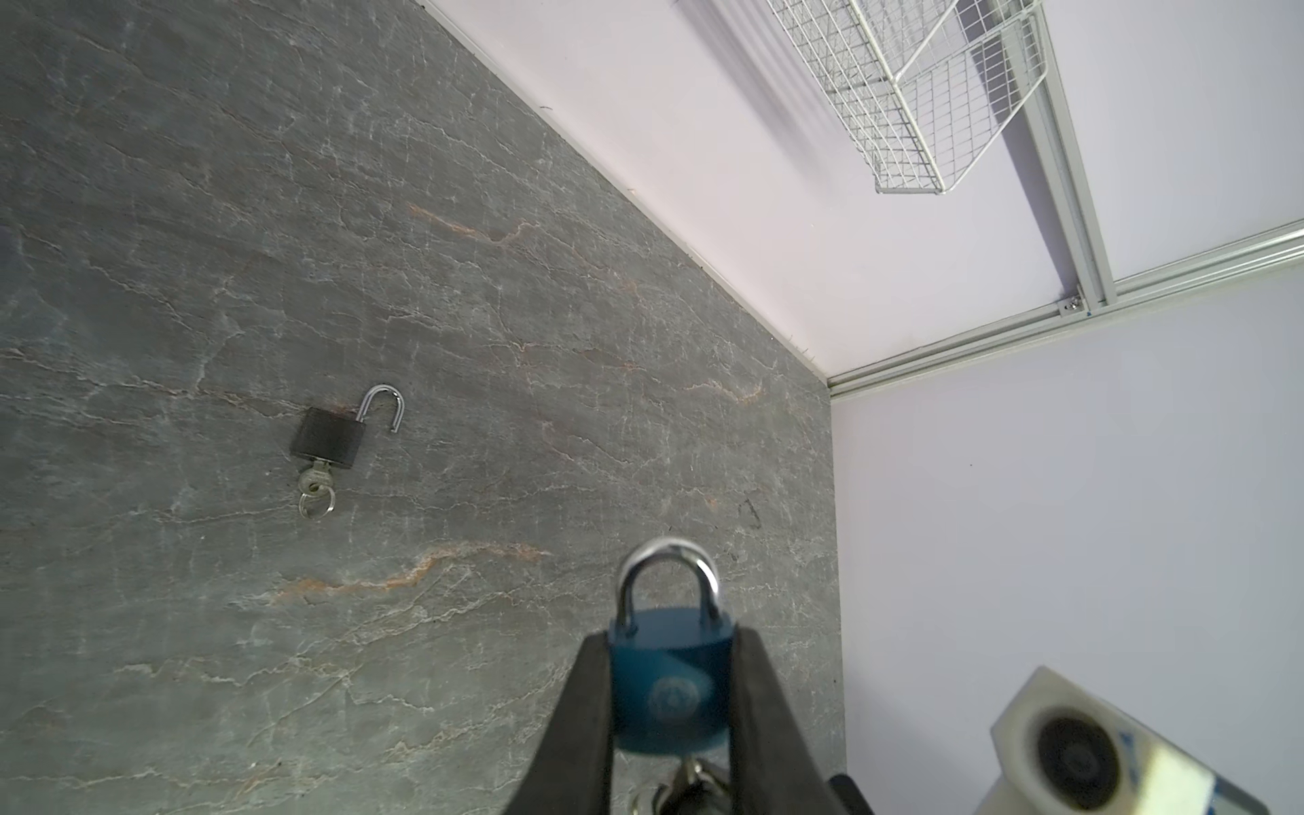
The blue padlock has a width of 0.023 m.
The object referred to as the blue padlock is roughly 0.039 m long.
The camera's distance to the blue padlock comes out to 0.087 m.
